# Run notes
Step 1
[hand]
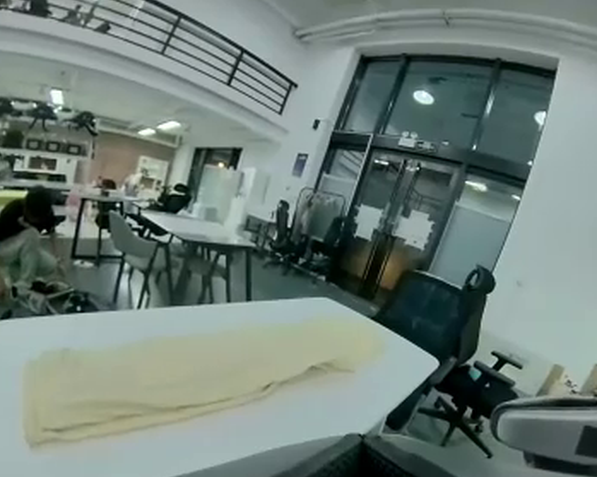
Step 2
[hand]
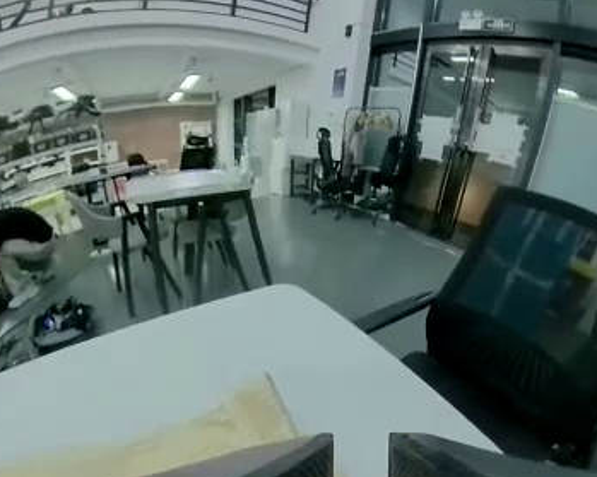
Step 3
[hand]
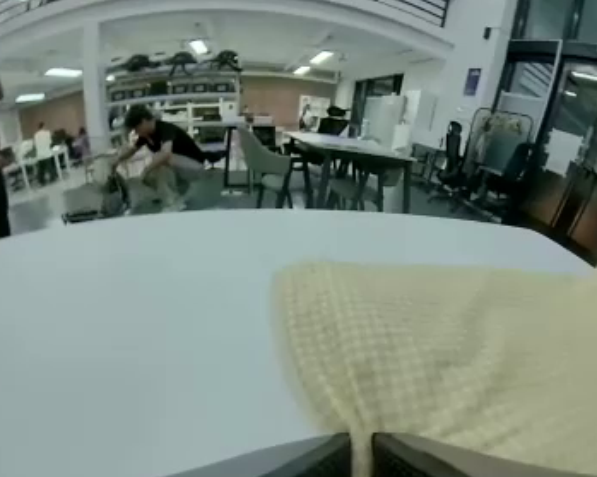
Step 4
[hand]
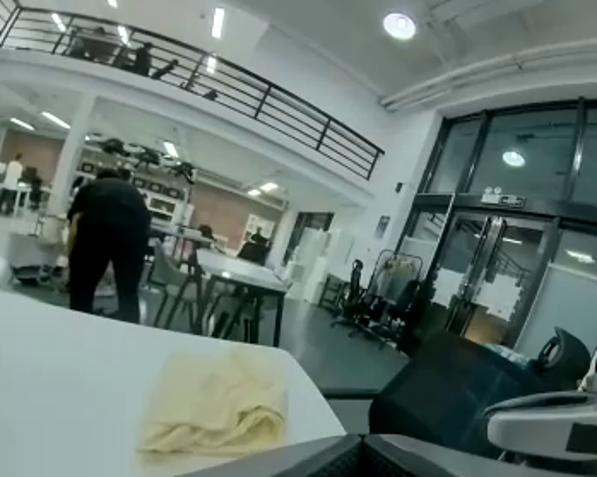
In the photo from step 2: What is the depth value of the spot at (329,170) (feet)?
The camera's distance to the spot at (329,170) comes out to 12.0 feet.
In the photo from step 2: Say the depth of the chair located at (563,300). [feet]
Relative to the camera, the chair located at (563,300) sits at a depth of 1.3 feet.
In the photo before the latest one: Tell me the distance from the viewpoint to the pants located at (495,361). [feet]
The camera sees the pants located at (495,361) at a depth of 0.4 feet.
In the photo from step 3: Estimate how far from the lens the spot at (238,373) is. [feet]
From the lens, the spot at (238,373) is about 0.4 feet away.
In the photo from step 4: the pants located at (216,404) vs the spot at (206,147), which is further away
Of the pants located at (216,404) and the spot at (206,147), the one with the larger depth is the spot at (206,147).
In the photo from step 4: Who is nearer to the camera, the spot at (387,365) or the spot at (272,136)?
Checking the spot at (387,365) against the spot at (272,136), the one with less depth is the spot at (387,365).
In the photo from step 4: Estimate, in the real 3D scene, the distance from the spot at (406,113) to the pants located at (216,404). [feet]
The vector from the spot at (406,113) to the pants located at (216,404) has a length of 21.5 feet.
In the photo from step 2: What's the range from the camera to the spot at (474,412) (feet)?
The spot at (474,412) appears at a camera distance of 1.5 feet.
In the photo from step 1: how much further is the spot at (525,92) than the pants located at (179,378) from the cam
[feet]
The depth of the spot at (525,92) minus the depth of the pants located at (179,378) comes out to 8.3 feet.
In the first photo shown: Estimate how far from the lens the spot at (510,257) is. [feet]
The depth at the spot at (510,257) is 8.4 feet.
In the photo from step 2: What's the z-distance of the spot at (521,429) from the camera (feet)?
From the lens, the spot at (521,429) is about 1.2 feet away.
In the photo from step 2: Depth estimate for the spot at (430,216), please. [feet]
The distance from the camera to the spot at (430,216) is 10.9 feet.
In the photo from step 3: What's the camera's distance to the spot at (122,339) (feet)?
Measured from the camera, the spot at (122,339) is 0.5 feet away.
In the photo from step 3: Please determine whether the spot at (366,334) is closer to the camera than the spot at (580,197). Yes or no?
Yes
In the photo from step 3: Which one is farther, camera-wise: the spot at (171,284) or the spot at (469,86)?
As for the spot at (171,284) and the spot at (469,86), the farther away is the spot at (469,86).
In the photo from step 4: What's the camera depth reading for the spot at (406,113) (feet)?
Relative to the camera, the spot at (406,113) sits at a depth of 18.2 feet.
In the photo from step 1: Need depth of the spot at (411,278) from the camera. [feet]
Measured from the camera, the spot at (411,278) is 4.7 feet away.
